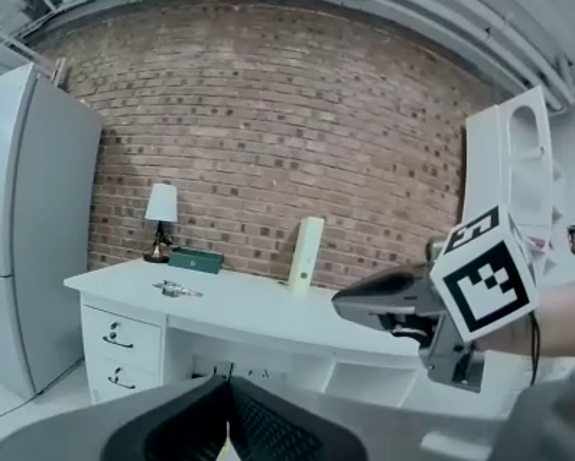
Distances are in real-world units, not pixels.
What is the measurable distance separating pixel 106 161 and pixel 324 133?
48.05 inches

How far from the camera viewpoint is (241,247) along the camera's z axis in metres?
1.099

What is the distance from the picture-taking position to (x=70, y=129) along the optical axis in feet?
2.204

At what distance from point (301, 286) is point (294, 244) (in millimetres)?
293

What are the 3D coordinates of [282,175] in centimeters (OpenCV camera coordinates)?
(-2.1, -27.9, 113.1)

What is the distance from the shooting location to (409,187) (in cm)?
125.3

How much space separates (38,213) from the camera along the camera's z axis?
0.543 meters

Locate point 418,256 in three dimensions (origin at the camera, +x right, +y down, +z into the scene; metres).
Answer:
(0.778, 0.128, 1.269)

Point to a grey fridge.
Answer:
[16,221]

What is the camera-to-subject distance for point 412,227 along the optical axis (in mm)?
1258

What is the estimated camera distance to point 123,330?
0.494 metres

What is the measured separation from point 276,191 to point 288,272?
1.375ft

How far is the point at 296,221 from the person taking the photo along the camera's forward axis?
1144mm

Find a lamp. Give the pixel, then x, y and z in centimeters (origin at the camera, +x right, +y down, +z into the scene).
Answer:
(159, 216), at (-58.3, -8.6, 90.3)

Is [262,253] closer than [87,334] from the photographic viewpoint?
No

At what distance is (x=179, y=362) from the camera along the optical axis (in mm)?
692

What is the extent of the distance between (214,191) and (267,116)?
1.593 feet

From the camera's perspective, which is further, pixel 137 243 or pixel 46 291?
pixel 137 243
